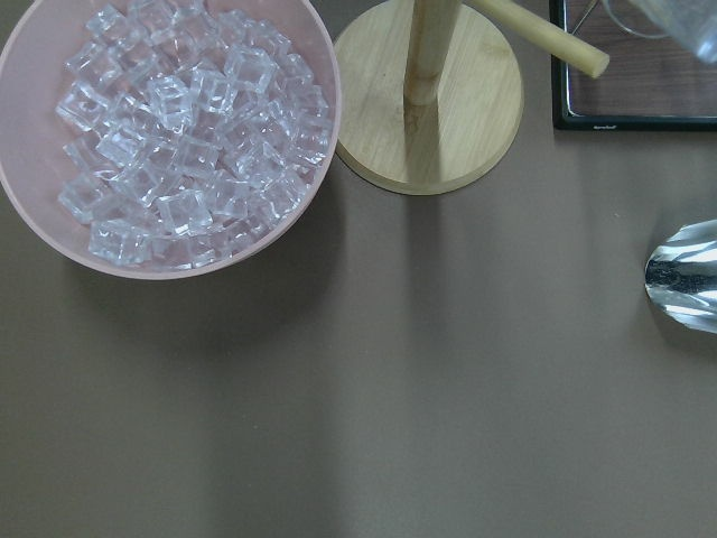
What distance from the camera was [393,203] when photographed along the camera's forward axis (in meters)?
0.382

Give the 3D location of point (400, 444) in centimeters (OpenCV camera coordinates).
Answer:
(2.8, 12.3, 36.0)

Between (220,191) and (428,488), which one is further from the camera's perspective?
(428,488)

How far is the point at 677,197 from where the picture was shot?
0.379 meters

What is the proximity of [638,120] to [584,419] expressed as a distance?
21.9 centimetres

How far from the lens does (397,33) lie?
1.264 feet

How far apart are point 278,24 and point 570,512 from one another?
0.379 meters

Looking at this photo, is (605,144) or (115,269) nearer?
(115,269)

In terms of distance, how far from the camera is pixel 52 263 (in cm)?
37.9

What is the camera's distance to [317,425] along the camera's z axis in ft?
1.189

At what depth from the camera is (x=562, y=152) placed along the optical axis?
385mm

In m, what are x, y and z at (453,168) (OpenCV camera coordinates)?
(0.067, -0.071, 0.373)

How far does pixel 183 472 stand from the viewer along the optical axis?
359 mm

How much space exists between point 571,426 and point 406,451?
117mm

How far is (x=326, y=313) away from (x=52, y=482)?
8.81 inches

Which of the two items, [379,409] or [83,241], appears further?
[379,409]

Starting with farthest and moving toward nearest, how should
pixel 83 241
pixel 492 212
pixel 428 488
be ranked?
1. pixel 492 212
2. pixel 428 488
3. pixel 83 241

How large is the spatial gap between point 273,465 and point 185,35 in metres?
0.294

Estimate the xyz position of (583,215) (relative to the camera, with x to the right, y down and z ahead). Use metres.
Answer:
(0.163, -0.038, 0.379)

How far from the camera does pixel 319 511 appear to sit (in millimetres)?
354

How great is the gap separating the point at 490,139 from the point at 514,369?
0.166 meters

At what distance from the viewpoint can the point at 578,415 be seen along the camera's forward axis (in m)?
0.362

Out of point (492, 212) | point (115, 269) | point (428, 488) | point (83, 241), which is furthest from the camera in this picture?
point (492, 212)
